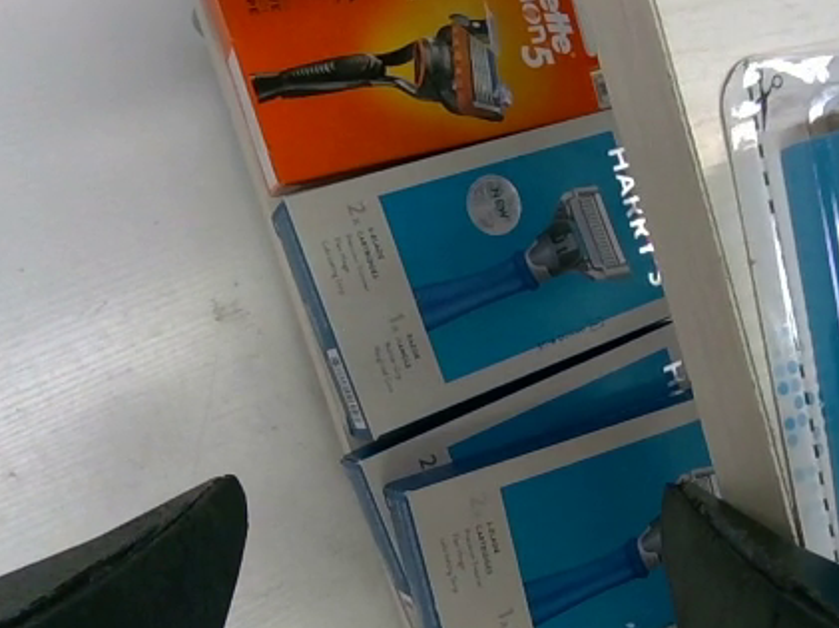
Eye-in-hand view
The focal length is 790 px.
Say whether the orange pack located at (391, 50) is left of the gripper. Yes
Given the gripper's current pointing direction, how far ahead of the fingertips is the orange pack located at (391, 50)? 27.5 centimetres
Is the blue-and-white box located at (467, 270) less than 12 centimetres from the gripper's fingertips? No
